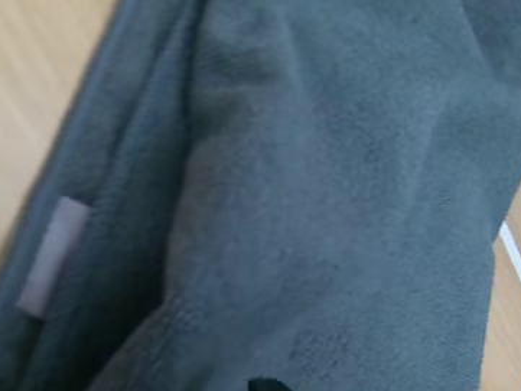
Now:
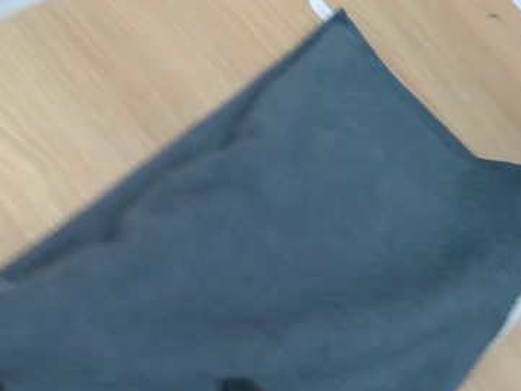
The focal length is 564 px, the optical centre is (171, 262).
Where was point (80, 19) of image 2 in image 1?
out of view
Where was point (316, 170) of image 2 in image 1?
out of view
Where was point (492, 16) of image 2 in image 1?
out of view
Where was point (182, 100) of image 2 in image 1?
out of view
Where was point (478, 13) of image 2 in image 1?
out of view
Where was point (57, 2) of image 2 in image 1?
out of view
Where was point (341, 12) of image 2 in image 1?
out of view
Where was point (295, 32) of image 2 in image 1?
out of view
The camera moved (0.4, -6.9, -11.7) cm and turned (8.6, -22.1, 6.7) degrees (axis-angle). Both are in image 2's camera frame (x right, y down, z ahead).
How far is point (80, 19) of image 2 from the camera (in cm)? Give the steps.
Same point in image 1: out of view, so can't triangulate
Estimated depth ≈ 31.6 cm
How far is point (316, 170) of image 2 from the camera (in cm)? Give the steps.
Same point in image 1: out of view, so can't triangulate
Estimated depth ≈ 32.2 cm
